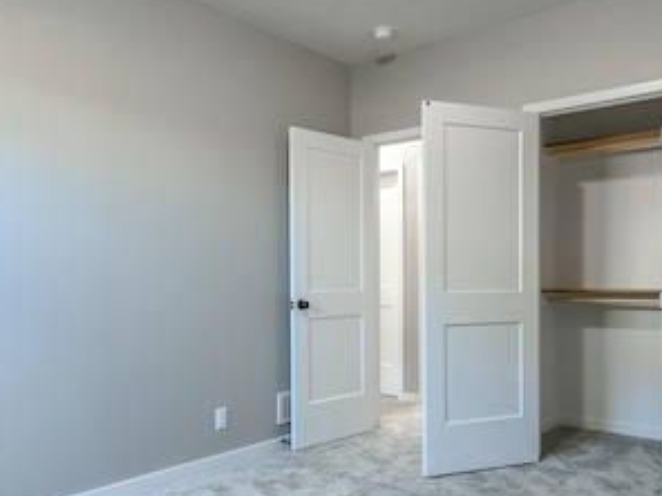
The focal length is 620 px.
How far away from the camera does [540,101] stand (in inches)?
146

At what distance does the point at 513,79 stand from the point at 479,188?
31.2 inches

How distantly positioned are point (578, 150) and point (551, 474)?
6.90 feet

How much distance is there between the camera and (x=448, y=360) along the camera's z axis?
339 centimetres

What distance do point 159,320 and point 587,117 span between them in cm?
314

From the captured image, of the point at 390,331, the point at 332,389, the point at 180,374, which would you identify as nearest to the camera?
the point at 180,374

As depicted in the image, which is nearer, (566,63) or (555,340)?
(566,63)

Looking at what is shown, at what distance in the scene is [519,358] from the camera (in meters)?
3.56

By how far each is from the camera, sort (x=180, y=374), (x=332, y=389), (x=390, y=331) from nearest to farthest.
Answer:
(x=180, y=374) → (x=332, y=389) → (x=390, y=331)

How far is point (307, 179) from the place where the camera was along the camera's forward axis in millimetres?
3953

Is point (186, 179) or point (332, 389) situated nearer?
point (186, 179)

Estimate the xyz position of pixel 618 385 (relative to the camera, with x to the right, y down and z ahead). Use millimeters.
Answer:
(1937, 936, 4169)

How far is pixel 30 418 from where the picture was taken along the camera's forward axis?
2.72 m

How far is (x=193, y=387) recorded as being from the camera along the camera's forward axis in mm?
3389

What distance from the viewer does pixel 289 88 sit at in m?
4.10

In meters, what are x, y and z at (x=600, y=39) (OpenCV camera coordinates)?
(1.47, -1.13, 3.50)

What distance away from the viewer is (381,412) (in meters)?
4.93

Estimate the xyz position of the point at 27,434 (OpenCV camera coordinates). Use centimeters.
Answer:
(-135, 83, 271)

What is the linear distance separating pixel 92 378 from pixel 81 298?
1.29ft

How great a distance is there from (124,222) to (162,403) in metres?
0.96

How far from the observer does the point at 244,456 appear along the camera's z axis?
11.8 feet

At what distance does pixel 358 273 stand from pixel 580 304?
5.15ft

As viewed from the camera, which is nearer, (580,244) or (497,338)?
(497,338)
